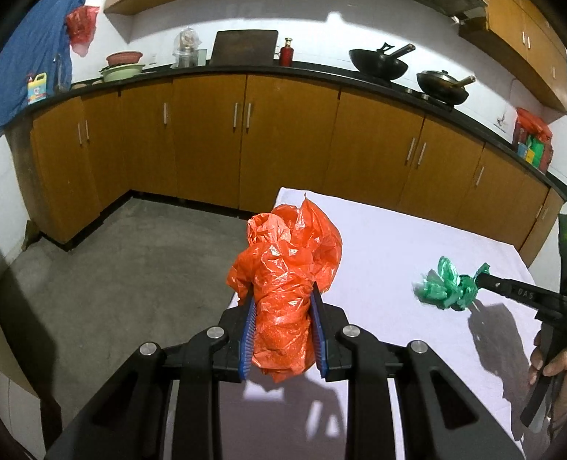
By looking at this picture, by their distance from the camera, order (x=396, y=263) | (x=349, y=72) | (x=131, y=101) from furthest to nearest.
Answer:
(x=349, y=72) > (x=131, y=101) > (x=396, y=263)

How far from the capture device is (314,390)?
13.4 centimetres

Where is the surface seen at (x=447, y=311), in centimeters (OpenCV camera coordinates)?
(19.6, 9.7, 20.3)

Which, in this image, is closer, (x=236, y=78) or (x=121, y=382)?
(x=121, y=382)

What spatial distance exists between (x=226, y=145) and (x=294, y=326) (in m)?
1.00

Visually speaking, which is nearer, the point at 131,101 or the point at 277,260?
the point at 277,260

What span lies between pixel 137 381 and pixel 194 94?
1079mm

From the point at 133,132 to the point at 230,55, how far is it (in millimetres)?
758

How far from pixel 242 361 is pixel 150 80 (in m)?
1.24

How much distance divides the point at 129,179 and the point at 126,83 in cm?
59.5

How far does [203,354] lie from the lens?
6.1 centimetres

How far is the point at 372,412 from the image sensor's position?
3.8cm

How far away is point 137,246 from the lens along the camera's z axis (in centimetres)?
92.1

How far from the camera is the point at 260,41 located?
1.03m

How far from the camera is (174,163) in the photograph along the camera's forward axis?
103.5cm

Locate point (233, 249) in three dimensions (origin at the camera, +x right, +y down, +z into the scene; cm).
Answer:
(-22.5, 9.0, 100.2)

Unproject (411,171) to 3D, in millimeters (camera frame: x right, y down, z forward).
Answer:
(576, -266, 876)

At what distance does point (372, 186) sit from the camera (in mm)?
954

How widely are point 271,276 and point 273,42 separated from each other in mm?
1504

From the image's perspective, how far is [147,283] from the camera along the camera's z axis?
0.77 meters

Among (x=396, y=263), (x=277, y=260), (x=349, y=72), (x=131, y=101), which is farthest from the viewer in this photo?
(x=349, y=72)

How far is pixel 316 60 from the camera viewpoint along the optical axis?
1095mm

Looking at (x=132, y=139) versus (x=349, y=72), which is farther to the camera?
(x=349, y=72)
